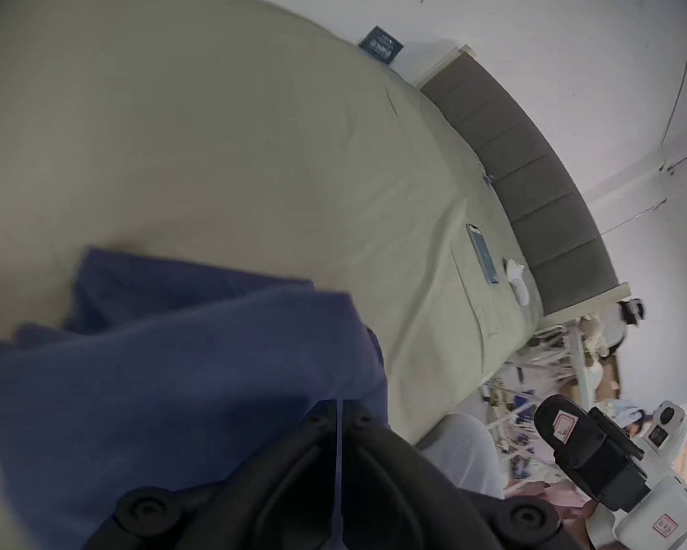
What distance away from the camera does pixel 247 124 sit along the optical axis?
0.776ft

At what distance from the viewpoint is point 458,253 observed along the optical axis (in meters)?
0.447

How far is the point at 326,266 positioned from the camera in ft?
0.752

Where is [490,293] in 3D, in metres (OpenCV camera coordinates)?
(0.291, 0.034, 0.485)

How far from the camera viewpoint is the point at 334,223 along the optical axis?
0.847 feet

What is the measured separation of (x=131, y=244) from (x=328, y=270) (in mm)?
153

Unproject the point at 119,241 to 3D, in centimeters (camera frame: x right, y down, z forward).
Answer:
(-13.4, -2.2, 12.5)

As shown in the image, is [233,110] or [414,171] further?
[414,171]

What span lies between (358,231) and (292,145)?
0.118m

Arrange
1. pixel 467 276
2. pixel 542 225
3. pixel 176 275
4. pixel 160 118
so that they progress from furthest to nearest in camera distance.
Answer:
pixel 542 225
pixel 467 276
pixel 160 118
pixel 176 275

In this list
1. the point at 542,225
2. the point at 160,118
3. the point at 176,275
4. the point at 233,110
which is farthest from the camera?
the point at 542,225

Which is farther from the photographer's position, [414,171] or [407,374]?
[414,171]

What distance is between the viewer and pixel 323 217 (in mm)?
251

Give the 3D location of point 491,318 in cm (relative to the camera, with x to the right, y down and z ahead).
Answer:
(27.5, 7.8, 44.9)

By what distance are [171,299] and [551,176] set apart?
100.2cm

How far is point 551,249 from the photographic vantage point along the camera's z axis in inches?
26.83

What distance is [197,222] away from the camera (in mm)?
166

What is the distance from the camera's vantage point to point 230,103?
0.768ft

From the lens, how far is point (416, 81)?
42.41 inches

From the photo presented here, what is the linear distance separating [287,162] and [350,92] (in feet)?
1.072

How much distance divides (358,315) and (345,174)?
0.576 ft

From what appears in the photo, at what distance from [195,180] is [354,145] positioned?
246 mm

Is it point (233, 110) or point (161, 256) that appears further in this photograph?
point (233, 110)
